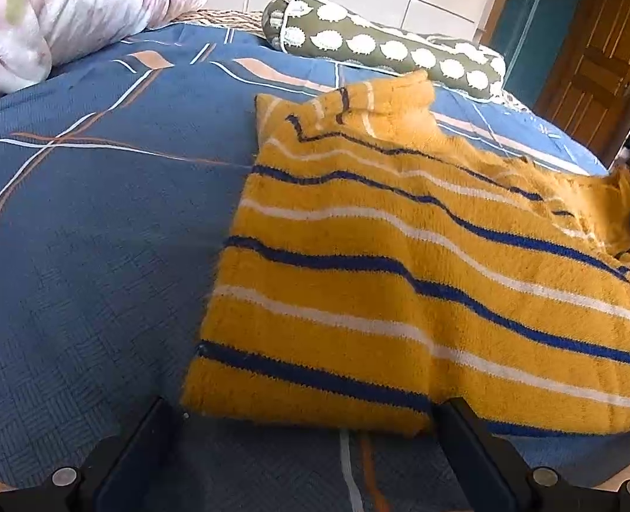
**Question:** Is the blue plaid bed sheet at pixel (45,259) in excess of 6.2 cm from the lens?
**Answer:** yes

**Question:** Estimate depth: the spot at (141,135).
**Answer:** approximately 21.2 cm

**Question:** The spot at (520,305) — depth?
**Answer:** approximately 13.1 cm

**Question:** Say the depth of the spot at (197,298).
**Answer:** approximately 13.2 cm

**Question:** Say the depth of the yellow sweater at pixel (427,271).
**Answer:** approximately 12.3 cm

